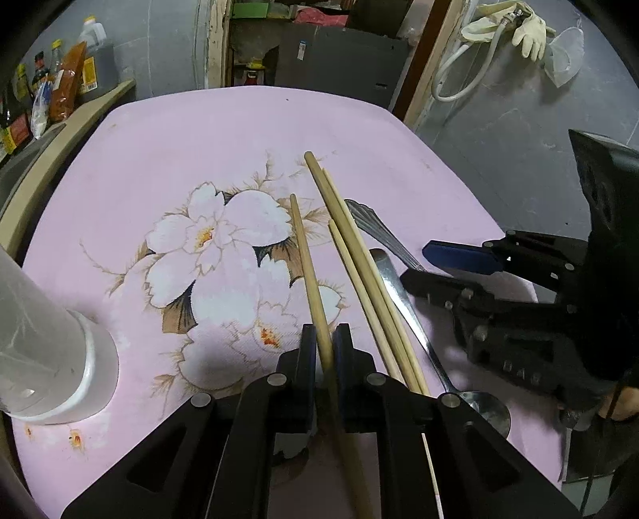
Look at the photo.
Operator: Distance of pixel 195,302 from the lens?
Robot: 11.9 centimetres
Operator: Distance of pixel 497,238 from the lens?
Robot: 20.5 centimetres
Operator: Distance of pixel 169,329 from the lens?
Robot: 10.8 centimetres
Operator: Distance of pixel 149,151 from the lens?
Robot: 17.6 centimetres
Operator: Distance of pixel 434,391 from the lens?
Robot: 12.0 centimetres
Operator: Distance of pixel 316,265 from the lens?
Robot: 15.0 centimetres
